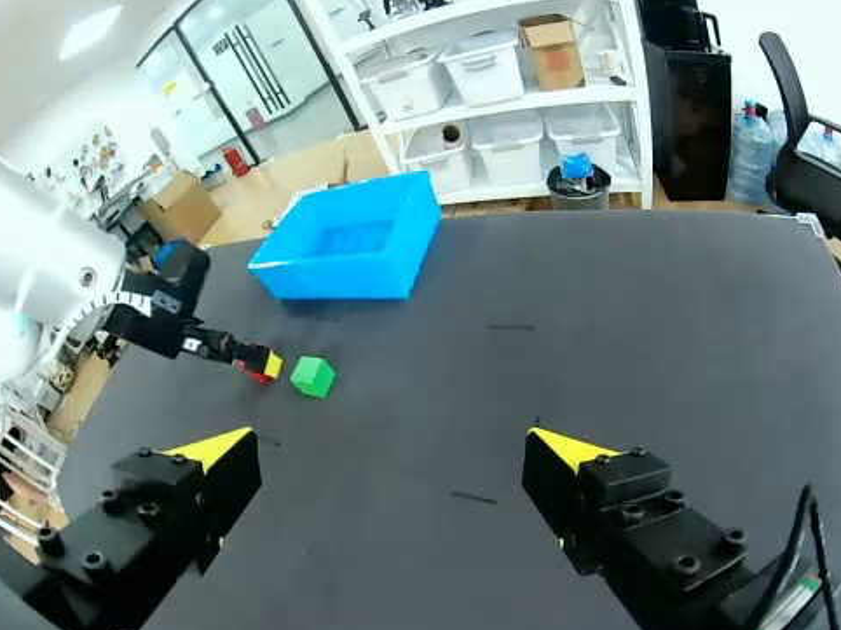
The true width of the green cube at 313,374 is 4.3cm.
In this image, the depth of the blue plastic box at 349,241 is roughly 54.2cm.
